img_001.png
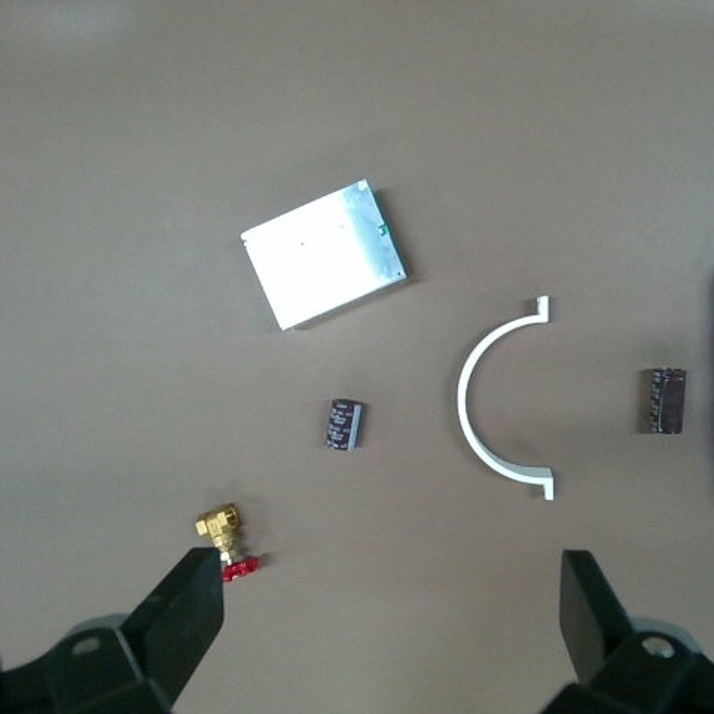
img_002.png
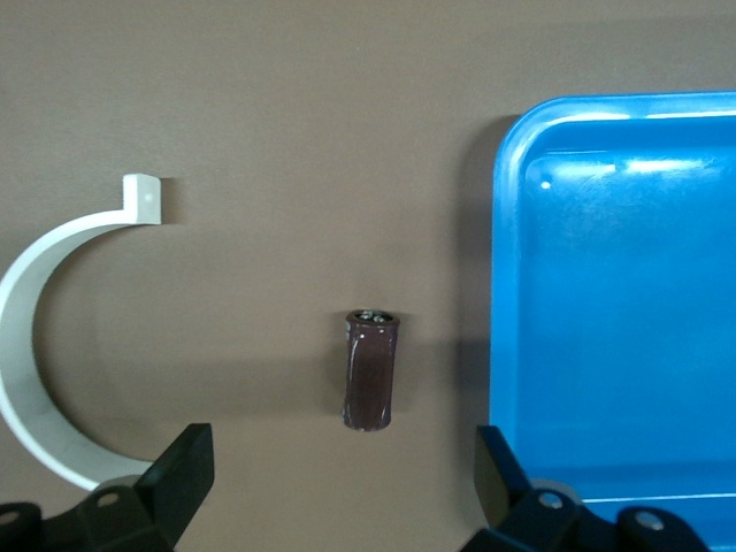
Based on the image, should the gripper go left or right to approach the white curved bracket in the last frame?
Left.

